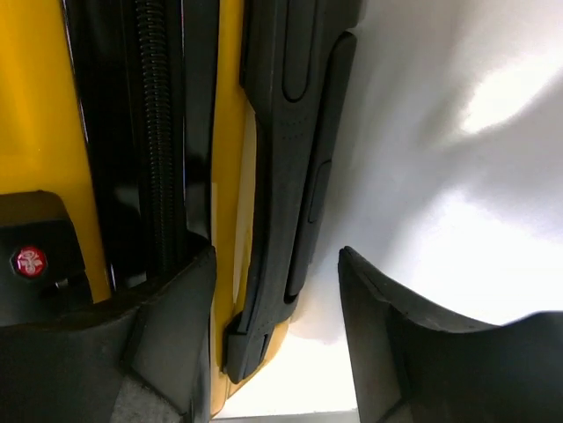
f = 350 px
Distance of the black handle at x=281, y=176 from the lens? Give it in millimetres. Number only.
148

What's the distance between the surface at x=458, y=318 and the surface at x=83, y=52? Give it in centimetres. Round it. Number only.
12

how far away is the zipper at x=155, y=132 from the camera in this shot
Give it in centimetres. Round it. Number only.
11

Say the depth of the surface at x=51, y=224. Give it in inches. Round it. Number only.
4

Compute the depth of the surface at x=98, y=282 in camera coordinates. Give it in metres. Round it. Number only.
0.13

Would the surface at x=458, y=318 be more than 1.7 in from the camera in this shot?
Yes.

